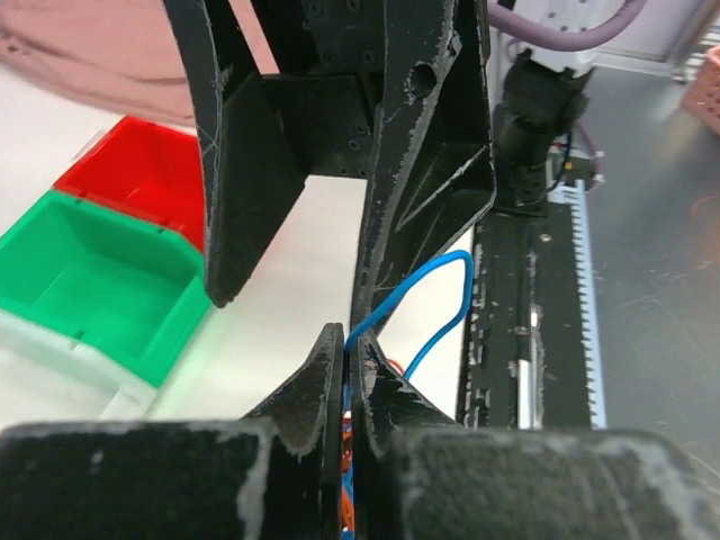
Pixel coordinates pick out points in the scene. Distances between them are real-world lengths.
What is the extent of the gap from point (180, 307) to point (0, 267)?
0.517 ft

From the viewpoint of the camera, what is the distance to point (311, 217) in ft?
1.81

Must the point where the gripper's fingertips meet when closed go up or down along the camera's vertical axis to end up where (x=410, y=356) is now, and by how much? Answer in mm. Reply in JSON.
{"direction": "down", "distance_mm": 63}

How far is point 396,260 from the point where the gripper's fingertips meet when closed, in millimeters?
28

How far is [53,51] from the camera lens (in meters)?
0.65

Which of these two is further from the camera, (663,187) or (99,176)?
(663,187)

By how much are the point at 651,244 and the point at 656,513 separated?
623 mm

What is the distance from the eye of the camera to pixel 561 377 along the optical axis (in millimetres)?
462

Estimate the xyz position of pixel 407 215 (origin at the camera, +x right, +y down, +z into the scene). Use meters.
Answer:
(0.015, -0.017, 0.155)

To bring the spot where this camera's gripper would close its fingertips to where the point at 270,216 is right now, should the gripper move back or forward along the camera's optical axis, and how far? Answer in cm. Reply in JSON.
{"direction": "forward", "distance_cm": 5.3}

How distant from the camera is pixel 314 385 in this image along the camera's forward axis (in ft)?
0.31

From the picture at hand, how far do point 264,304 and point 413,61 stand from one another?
38.3cm

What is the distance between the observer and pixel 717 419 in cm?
44.8

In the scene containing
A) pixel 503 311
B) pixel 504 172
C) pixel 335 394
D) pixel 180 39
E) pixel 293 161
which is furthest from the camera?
pixel 504 172

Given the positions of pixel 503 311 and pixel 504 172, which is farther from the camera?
pixel 504 172

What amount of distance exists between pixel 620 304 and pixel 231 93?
18.86 inches

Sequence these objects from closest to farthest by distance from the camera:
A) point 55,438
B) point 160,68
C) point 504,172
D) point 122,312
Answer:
point 55,438 < point 122,312 < point 504,172 < point 160,68

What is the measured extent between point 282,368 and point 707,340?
16.85 inches

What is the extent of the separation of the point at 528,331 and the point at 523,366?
1.56 inches

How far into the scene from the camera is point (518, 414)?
43.9 centimetres

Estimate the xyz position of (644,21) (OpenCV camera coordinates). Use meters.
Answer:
(0.439, -0.384, 0.752)

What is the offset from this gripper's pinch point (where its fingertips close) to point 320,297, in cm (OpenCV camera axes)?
(-3.7, 0.9, 34.7)

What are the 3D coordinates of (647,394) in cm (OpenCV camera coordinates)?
(27.1, 11.7, 45.8)

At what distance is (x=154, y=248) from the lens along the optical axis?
1.468ft

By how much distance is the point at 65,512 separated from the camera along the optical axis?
0.03 meters

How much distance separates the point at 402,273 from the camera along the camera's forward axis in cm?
16.4
